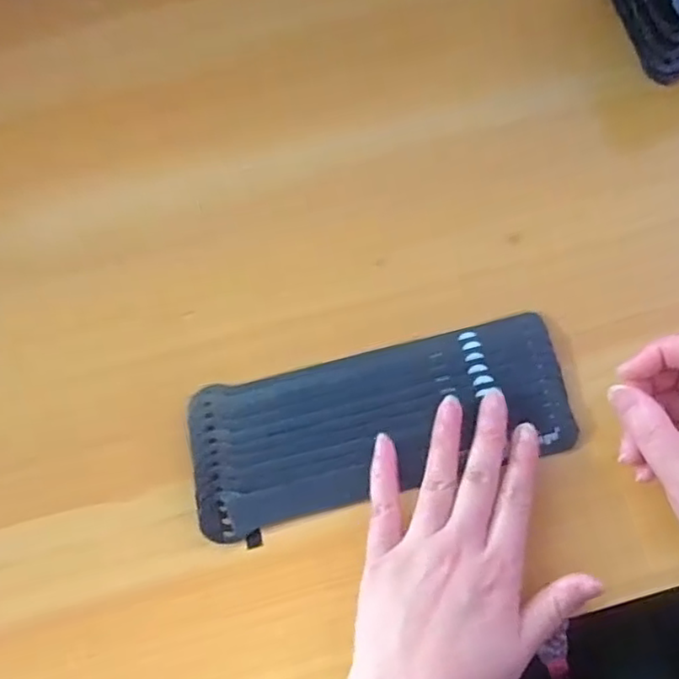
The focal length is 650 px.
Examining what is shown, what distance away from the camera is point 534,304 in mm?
491

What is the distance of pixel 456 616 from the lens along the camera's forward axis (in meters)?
0.28

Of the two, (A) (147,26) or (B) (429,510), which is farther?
(A) (147,26)

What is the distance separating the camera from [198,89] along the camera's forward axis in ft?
1.57

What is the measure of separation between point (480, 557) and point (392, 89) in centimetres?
34.4

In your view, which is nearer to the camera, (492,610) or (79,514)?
(492,610)

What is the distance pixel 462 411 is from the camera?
341mm

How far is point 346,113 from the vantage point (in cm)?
49.0

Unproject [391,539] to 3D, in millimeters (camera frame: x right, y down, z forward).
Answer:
(28, 99, 316)

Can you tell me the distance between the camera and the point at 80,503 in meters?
0.39

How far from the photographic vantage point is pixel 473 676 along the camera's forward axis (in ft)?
0.89

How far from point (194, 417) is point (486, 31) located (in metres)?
0.34

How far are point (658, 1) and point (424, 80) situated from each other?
176 millimetres

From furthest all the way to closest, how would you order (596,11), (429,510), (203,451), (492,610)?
(596,11), (203,451), (429,510), (492,610)

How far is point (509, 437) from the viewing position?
12.98 inches

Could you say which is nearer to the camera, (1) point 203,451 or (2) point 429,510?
(2) point 429,510

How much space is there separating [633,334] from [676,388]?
7.03 inches

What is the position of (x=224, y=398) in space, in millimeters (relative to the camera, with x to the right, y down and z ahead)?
(-59, 34, 380)

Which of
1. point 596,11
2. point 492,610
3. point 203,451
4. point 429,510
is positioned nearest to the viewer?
point 492,610

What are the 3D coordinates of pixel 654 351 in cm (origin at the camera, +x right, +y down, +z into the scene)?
(14.7, 0.6, 28.0)

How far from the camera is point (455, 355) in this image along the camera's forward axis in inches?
14.15

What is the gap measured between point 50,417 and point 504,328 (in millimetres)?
264

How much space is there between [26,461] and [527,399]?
0.902 ft
